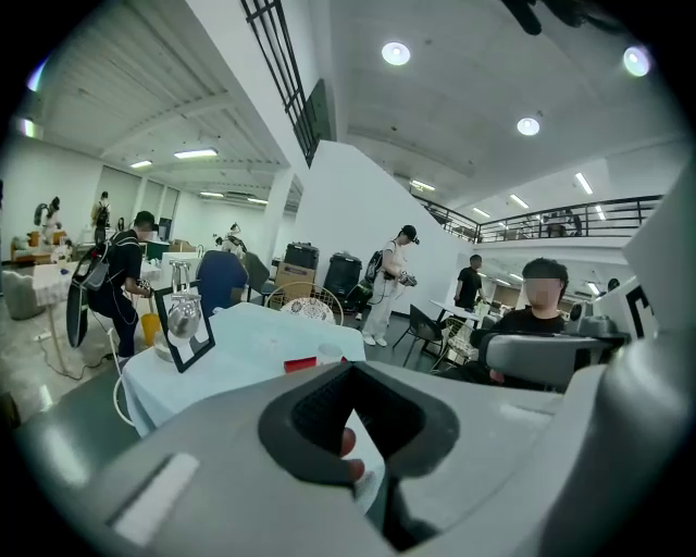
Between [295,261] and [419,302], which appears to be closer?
[295,261]

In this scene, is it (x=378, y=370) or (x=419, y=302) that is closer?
(x=378, y=370)

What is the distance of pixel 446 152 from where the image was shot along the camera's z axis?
4.23 meters

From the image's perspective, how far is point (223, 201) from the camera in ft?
14.31

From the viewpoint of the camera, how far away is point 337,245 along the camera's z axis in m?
3.31

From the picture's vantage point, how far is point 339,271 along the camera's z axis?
282.1 cm

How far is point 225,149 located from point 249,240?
284.5 cm

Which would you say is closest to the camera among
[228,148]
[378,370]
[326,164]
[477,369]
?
[378,370]

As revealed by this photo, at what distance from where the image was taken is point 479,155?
3644 mm

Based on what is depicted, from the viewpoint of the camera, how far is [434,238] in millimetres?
3451

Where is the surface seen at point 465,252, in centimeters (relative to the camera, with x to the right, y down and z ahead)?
(393.8, -93.3, 489.0)

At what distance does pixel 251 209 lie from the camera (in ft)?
14.74

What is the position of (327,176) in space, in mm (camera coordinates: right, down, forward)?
(-482, -2237, 3187)

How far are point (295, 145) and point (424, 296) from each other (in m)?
3.96

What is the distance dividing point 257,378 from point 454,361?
233.9 cm

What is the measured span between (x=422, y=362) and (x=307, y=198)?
3602 mm

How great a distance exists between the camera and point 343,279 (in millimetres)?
2834
